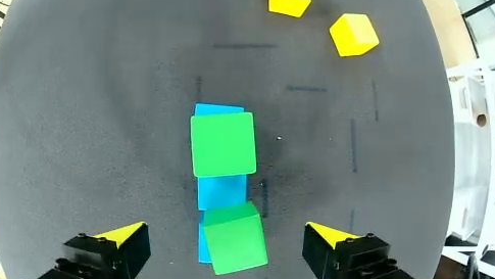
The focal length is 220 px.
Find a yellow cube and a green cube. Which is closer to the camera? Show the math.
Yellow cube: pixel (353, 34), depth ≈ 13.8 cm
Green cube: pixel (221, 137), depth ≈ 10.1 cm
Depths: 10.1 < 13.8
Closer to the camera: green cube
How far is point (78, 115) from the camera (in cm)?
15.1
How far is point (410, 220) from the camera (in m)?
0.172
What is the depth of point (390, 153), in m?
0.169
